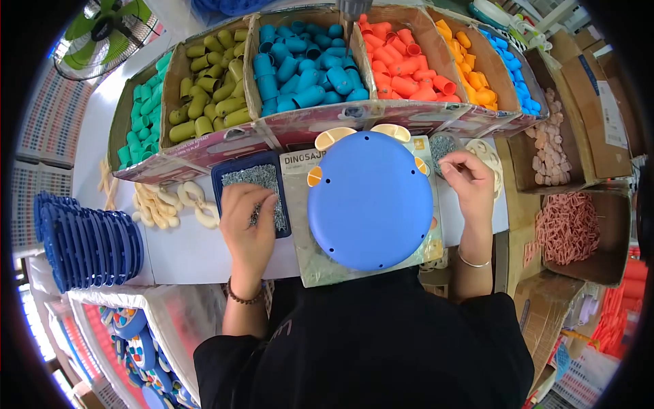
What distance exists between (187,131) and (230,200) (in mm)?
104

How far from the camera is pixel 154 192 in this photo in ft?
0.969

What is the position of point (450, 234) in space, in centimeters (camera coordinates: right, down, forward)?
(22.2, 4.0, 34.9)

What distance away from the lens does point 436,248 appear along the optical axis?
0.915 feet

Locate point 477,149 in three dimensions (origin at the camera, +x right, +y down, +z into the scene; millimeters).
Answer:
(292, -130, 334)

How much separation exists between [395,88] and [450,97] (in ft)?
0.253

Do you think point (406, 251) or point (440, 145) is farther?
point (440, 145)

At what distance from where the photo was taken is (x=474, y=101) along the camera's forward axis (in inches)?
8.02

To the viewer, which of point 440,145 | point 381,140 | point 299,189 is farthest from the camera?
point 440,145

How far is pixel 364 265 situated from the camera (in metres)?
0.235

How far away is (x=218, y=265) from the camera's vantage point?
0.332m

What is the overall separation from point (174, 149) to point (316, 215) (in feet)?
0.606

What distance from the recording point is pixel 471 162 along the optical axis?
0.206 meters

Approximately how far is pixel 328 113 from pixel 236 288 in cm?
23.4

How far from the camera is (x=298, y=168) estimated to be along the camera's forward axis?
0.260 meters

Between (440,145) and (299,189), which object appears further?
(440,145)

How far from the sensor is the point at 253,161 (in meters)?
0.286

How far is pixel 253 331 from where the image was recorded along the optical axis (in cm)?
27.3

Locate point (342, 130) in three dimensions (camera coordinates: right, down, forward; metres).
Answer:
(0.011, -0.097, 0.233)

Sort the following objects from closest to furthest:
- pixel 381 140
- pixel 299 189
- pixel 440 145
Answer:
pixel 381 140 < pixel 299 189 < pixel 440 145

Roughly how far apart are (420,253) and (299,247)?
0.555 ft

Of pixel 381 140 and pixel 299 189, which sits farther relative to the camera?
pixel 299 189

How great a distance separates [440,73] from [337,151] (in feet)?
0.683
